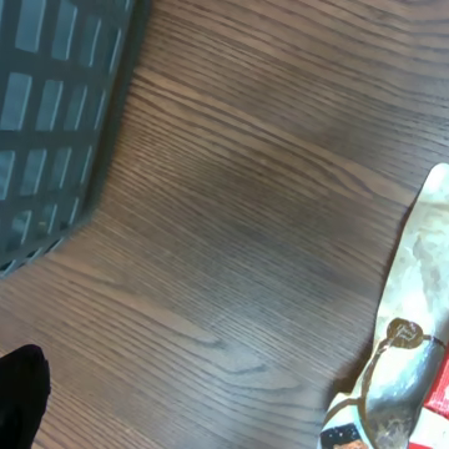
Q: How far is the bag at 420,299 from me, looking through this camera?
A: 257mm.
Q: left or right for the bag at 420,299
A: Right.
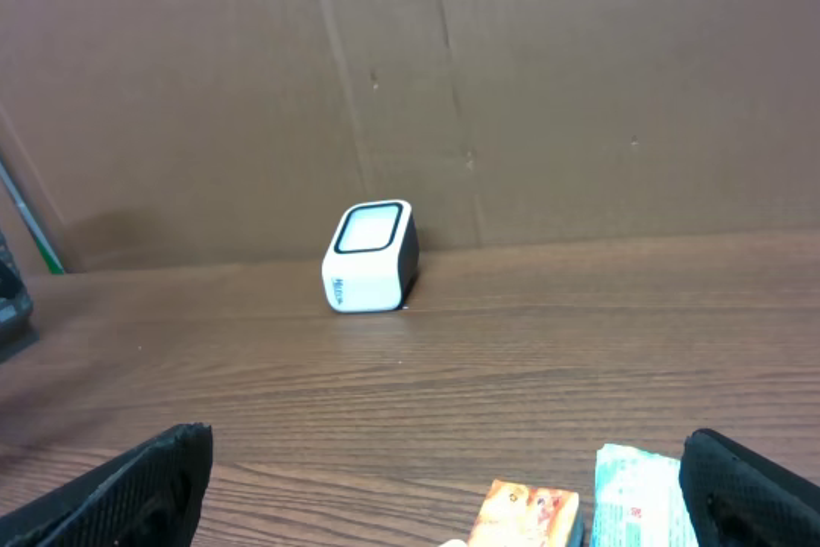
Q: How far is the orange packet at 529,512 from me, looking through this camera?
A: 260mm.
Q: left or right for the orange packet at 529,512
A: Right.
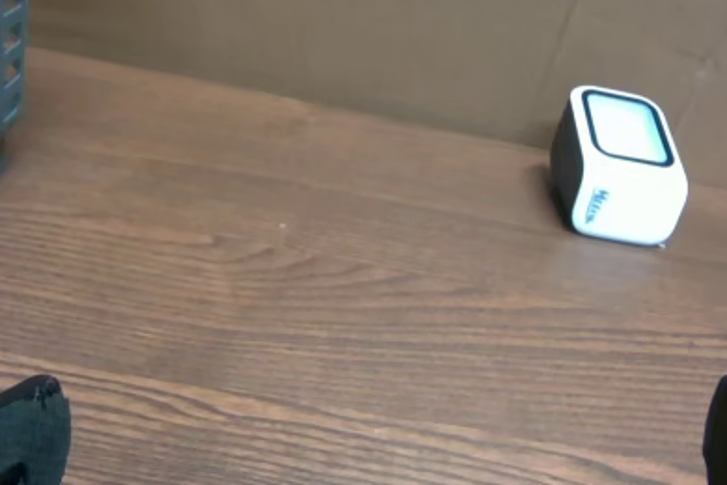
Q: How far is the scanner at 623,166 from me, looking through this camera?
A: 475mm.
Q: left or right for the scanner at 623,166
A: Right.
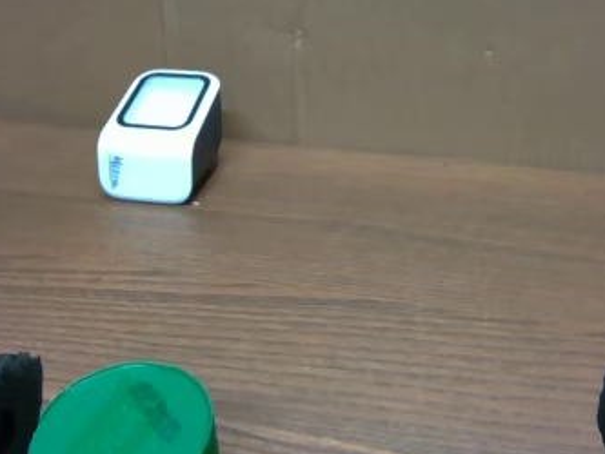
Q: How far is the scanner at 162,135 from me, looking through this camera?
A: 515mm.
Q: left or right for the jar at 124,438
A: Left.
